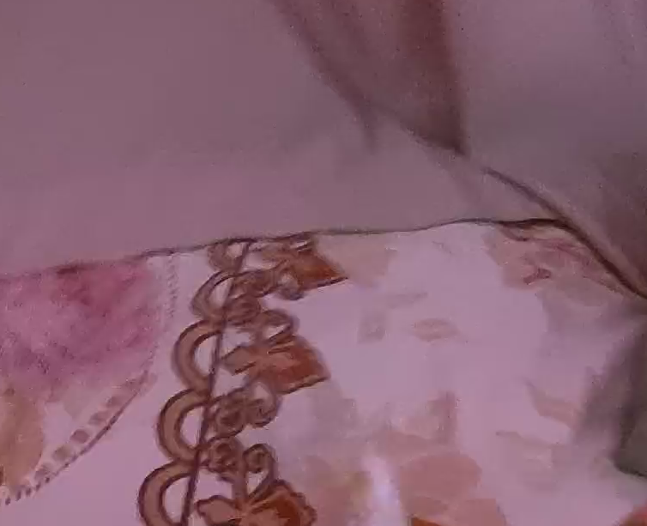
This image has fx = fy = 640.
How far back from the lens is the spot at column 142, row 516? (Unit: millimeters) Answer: 157
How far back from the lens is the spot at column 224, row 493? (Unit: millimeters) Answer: 163
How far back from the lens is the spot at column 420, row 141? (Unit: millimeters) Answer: 335
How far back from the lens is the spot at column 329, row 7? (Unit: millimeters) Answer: 326
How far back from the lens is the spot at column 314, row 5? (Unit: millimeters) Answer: 328
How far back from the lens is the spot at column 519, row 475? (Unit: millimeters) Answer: 176
